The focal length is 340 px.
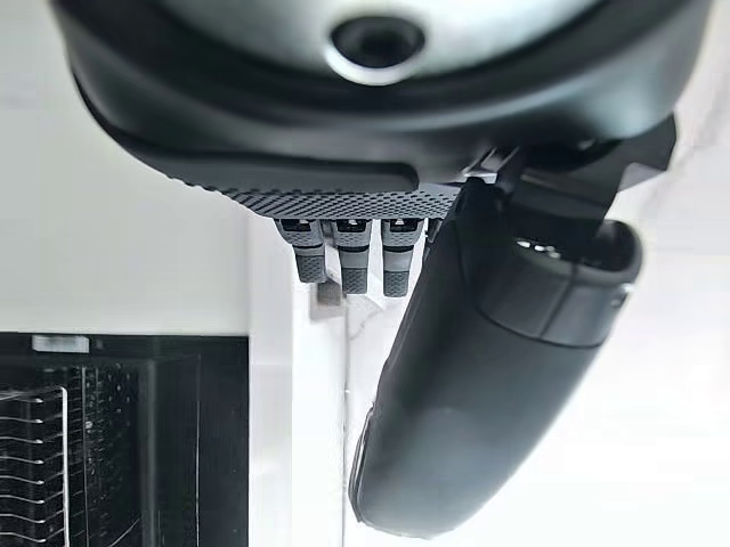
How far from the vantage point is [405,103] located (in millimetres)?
50

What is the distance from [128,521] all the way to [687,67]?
58.0 centimetres

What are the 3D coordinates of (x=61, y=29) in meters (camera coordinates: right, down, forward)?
(-0.042, -0.034, 0.045)

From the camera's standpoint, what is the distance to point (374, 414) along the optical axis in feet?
0.303

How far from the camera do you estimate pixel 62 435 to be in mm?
392

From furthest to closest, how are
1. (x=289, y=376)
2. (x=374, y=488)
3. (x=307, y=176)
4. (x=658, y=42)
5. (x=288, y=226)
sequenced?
(x=289, y=376) > (x=288, y=226) > (x=374, y=488) > (x=307, y=176) > (x=658, y=42)

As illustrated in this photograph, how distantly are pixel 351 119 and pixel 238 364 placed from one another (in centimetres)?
37.7

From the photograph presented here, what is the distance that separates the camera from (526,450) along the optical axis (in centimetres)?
7.6

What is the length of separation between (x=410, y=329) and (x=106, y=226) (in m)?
0.431

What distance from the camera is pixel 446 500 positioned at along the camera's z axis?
8.8 cm

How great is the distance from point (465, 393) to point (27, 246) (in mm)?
507

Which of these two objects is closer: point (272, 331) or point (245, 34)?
point (245, 34)

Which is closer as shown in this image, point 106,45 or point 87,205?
point 106,45

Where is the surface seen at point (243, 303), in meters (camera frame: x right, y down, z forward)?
(-0.150, 0.018, 0.377)

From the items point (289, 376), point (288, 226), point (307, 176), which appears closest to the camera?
point (307, 176)

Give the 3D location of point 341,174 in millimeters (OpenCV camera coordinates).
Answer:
(-7, -20, 63)

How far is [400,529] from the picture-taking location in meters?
0.102

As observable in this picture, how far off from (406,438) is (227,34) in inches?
3.23

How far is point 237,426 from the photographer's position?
38.6cm

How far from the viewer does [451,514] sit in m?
0.092

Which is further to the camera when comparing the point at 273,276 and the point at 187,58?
the point at 273,276

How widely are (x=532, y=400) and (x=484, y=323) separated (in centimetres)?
2.0

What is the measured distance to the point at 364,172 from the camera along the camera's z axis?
6.2 centimetres
